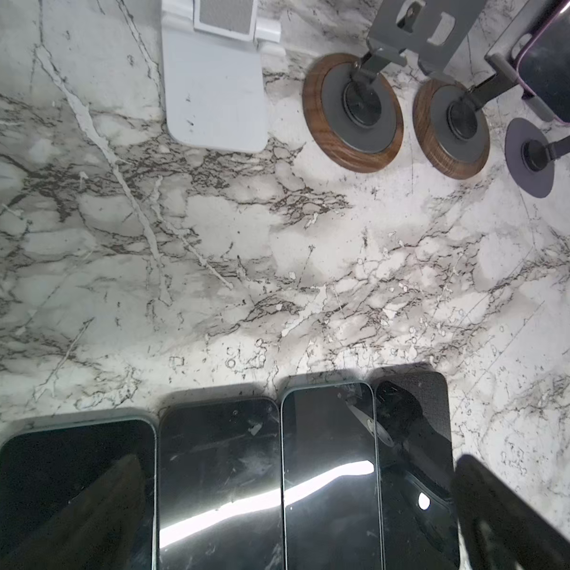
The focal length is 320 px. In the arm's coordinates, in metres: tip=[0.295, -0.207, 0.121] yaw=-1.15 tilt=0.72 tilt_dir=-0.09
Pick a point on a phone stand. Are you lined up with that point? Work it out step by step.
Phone stand: at (450, 131)
Where the gripper would land, going straight down: (222, 408)
Offset right in the image ≈ 0.199 m
Offset up in the image ≈ 0.215 m
Image right, in the arm's axes = (cos(yaw), sin(yaw)) = (cos(-1.15), sin(-1.15)) = (0.408, -0.913)
Image up, in the arm's axes = (-sin(yaw), cos(yaw)) = (0.913, 0.408)
Move = offset right · image right + offset up · image up = 0.199 · (0.408, -0.913) + 0.215 · (0.913, 0.408) = (0.277, -0.094) m
New position = tip + move = (0.295, -0.207) + (0.277, -0.094) = (0.572, -0.301) m
Distance to move = √(0.277² + (-0.094)²) = 0.293 m
Lined up (within 0.02 m)? 0.293 ≥ 0.02, so no
